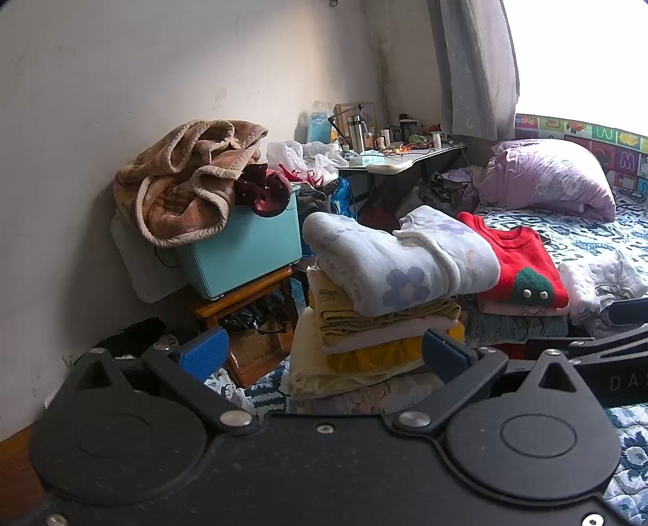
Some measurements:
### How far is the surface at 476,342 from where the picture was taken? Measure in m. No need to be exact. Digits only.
0.43

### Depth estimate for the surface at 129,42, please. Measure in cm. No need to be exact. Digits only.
86

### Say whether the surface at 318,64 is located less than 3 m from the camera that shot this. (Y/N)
Y

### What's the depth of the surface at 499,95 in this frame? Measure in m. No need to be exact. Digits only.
1.39

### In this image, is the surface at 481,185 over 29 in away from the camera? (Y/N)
Y

